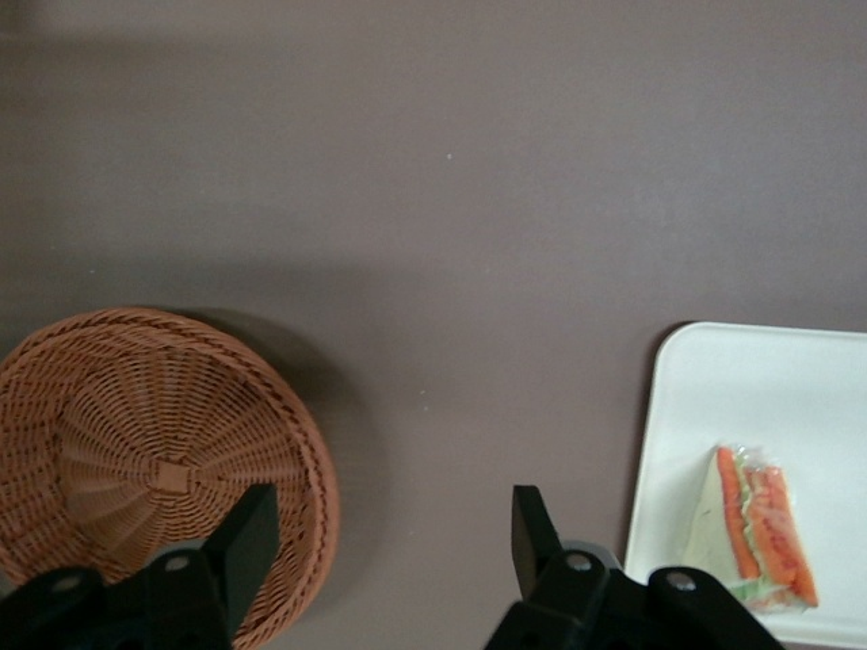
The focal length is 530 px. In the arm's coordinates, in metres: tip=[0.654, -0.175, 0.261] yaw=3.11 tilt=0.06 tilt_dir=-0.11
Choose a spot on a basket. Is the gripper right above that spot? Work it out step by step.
Basket: at (149, 467)
Going straight down, the gripper lands at: (440, 345)
Offset right in the picture ≈ -0.241 m
Offset up in the picture ≈ -0.100 m
Picture right, in the arm's axes = (cos(yaw), sin(yaw)) = (cos(3.11), sin(3.11)) = (-1.000, 0.032)
Picture up, in the arm's axes = (-sin(yaw), cos(yaw)) = (-0.032, -1.000)
Move = offset right · picture right + offset up · picture up = -0.241 · (-1.000, 0.032) + (-0.100) · (-0.032, -1.000) = (0.244, 0.092) m
New position = tip + move = (0.654, -0.175) + (0.244, 0.092) = (0.898, -0.083) m
Length of the move = √(0.244² + 0.092²) = 0.261 m
Lined up (within 0.02 m)? 0.261 ≥ 0.02, so no
